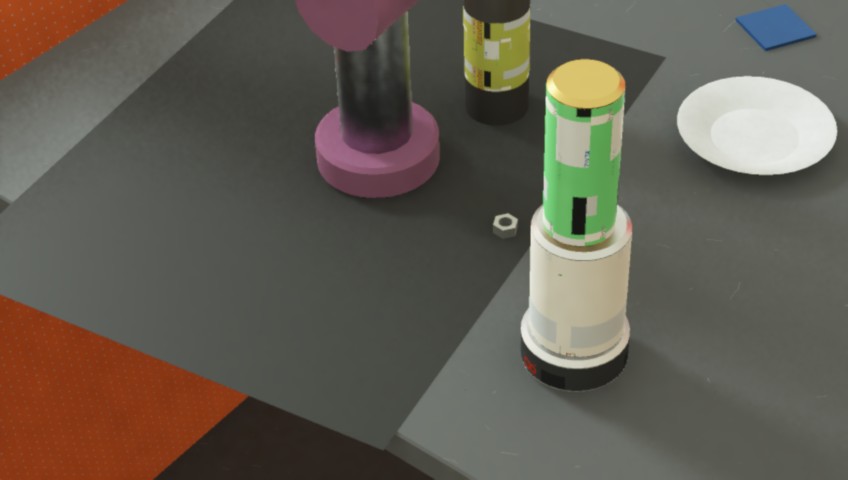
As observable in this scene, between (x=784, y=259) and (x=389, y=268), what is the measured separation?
33.4cm

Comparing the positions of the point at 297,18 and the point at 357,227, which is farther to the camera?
the point at 297,18

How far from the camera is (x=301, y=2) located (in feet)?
4.339

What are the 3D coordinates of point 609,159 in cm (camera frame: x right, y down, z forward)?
(12.8, -5.5, 110.4)

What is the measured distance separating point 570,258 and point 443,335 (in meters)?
0.181

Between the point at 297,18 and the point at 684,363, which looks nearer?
the point at 684,363

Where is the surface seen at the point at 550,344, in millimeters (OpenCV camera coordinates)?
(97, 80, 1223)

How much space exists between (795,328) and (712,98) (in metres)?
0.290

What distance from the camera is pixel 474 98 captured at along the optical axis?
4.874 ft

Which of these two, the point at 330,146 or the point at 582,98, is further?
the point at 330,146

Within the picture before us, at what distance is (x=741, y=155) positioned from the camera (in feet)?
4.747

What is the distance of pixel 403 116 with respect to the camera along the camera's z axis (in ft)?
4.603

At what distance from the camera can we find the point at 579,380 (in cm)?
123.4

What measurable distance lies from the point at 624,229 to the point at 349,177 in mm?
324

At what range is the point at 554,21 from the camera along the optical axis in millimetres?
1617

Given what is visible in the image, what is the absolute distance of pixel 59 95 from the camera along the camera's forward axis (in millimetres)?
1551

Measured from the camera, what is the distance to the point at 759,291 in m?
1.324
